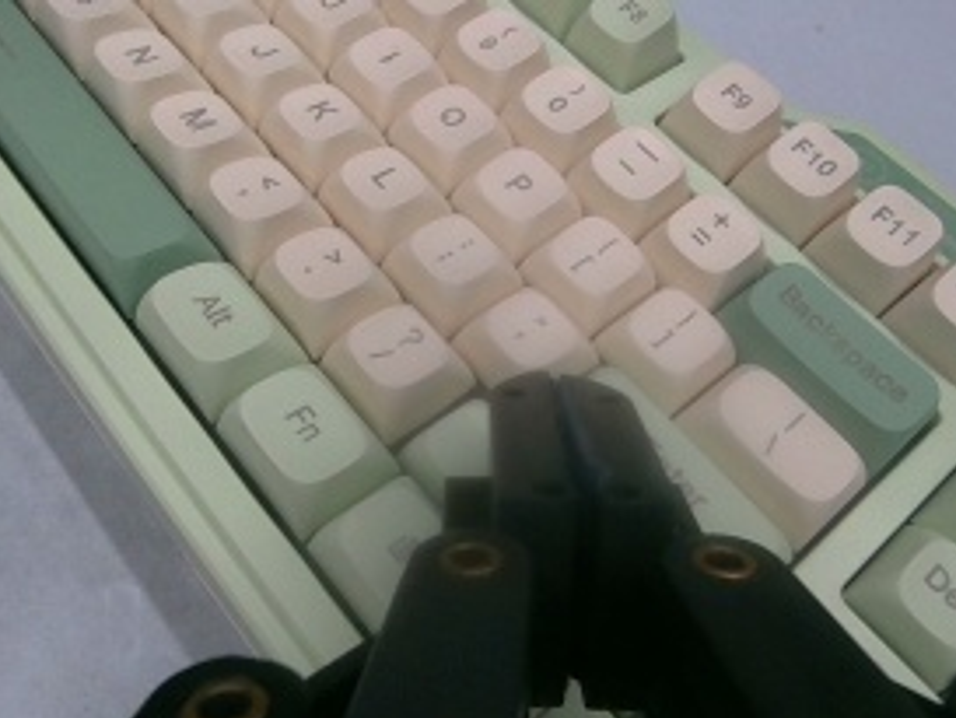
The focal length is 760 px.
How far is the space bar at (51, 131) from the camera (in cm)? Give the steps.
Real span ≈ 1.7 cm
Endpoints: (12, 164), (91, 100)
Span in pixels = √((91 - 12)² + (164 - 100)²) = 102 px
Depth = focal length × real span / span in pixels = 760 × 1.7 / 102 = 12.7 cm
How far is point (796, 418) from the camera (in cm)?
11.7
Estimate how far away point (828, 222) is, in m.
0.138
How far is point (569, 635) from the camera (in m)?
0.079
